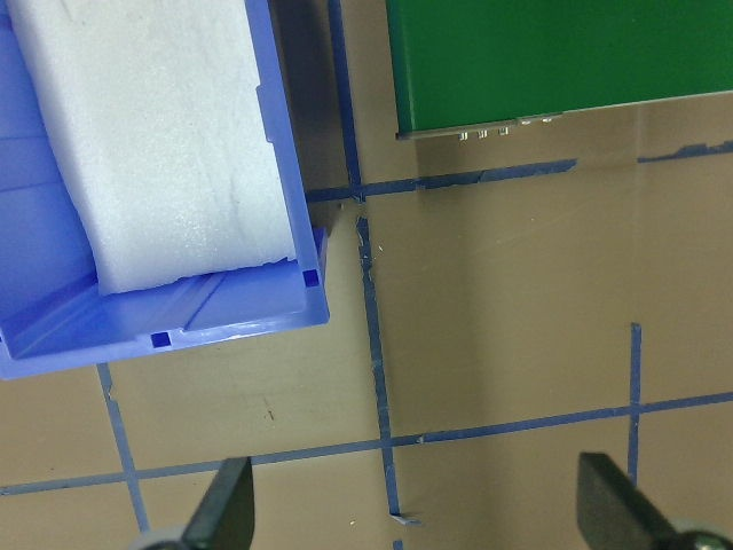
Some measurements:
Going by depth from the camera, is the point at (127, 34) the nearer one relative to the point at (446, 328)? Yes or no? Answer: yes
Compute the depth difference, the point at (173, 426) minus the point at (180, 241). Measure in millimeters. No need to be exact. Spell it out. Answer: seventy-eight millimetres
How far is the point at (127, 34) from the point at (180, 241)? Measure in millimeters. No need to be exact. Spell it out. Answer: one hundred forty-eight millimetres
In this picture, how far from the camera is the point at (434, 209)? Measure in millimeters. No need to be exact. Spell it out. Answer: four hundred forty-three millimetres
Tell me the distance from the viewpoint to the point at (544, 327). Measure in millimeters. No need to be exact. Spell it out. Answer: four hundred eighty-three millimetres
